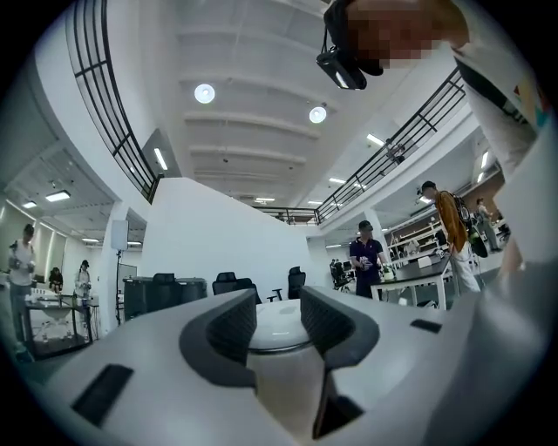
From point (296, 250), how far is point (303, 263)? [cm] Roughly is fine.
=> Approx. 38 cm
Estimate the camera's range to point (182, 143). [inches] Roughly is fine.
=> Approx. 157 in
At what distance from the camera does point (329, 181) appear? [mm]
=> Approx. 7276 mm
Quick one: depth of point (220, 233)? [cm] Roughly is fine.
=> Approx. 287 cm
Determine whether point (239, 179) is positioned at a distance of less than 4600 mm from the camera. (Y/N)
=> N
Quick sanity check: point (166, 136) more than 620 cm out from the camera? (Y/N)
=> N
